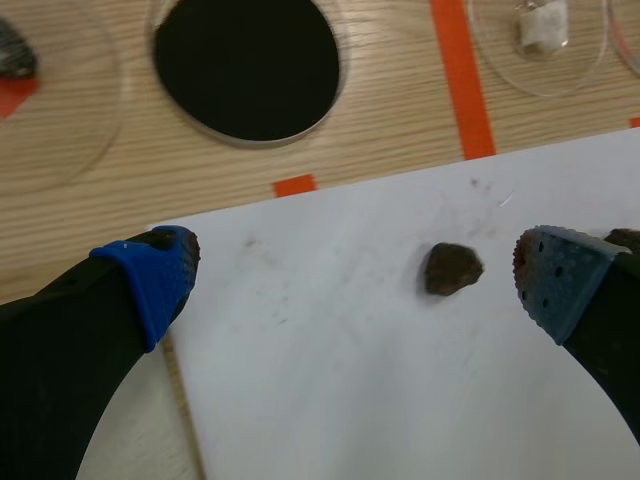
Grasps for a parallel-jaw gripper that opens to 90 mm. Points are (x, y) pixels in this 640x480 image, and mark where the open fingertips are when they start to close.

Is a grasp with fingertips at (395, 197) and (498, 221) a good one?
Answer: No

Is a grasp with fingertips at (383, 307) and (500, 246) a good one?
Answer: Yes

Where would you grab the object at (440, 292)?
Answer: [[445, 221], [446, 318]]

